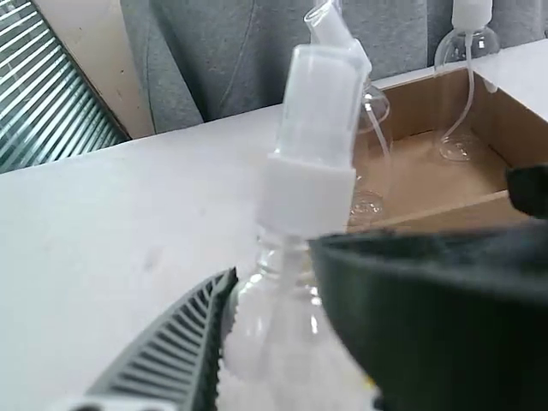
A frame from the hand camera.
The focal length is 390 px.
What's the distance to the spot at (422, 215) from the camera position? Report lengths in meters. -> About 0.214 m.
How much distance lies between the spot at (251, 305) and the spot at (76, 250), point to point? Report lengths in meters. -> That's roughly 0.284 m.
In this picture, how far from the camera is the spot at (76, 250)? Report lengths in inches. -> 13.1 in from the camera.
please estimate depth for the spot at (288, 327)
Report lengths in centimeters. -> Depth: 9.8 cm.
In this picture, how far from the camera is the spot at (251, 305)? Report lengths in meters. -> I'd estimate 0.101 m.
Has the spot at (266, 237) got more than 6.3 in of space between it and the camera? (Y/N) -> N
